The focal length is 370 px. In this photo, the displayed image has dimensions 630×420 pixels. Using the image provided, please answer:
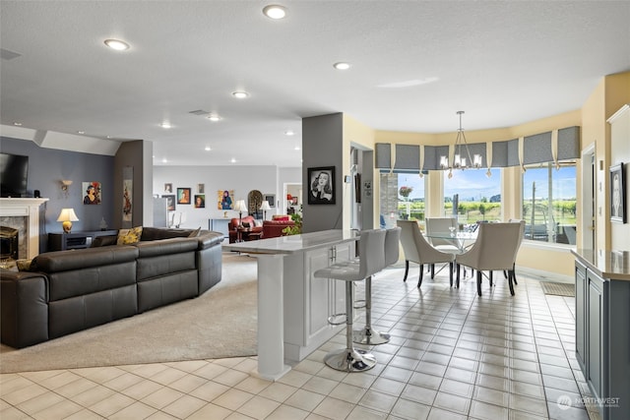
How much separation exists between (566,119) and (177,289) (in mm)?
6304

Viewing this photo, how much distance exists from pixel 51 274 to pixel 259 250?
217 centimetres

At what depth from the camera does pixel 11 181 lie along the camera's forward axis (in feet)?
22.2

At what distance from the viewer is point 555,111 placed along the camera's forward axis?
18.6 ft

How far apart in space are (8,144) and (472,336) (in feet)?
27.2

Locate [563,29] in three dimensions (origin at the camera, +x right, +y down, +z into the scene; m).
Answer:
(1.99, -1.45, 2.93)

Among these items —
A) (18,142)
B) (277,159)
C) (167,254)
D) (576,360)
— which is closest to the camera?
(576,360)

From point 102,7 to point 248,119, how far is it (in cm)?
348

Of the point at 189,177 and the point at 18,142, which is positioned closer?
the point at 18,142

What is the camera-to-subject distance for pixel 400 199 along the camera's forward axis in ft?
25.4

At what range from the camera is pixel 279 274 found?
2598 mm

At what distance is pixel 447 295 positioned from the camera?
495 cm

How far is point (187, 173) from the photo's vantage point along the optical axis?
13.4m

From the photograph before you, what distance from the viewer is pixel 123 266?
3.90 meters

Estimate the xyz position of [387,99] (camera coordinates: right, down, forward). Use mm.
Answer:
(969, -1476, 4914)

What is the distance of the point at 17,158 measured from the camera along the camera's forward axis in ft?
22.5

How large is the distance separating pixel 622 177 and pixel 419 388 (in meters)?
2.98

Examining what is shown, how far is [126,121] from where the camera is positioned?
20.3 feet

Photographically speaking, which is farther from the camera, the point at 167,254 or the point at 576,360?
the point at 167,254

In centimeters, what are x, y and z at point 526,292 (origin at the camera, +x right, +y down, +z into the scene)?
(292, 114, 507)

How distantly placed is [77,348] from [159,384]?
3.73ft

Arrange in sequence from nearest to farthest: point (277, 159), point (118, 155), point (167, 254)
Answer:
point (167, 254), point (118, 155), point (277, 159)

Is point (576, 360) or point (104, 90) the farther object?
point (104, 90)
